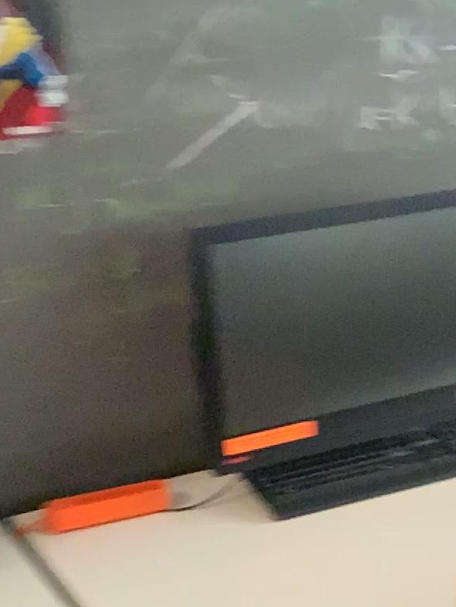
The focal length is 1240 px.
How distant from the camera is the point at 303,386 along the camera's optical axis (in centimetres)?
197

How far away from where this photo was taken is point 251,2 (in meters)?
2.01

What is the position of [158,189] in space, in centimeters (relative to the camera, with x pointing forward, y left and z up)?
(201, 11, 18)

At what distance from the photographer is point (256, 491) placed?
6.54 feet

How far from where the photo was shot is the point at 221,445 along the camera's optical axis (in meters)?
1.97

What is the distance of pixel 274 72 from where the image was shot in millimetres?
2060

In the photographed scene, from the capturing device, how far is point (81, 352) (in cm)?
202

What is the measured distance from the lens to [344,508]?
6.35 ft

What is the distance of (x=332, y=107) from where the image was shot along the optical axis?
212 cm

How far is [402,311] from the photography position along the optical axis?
6.63ft
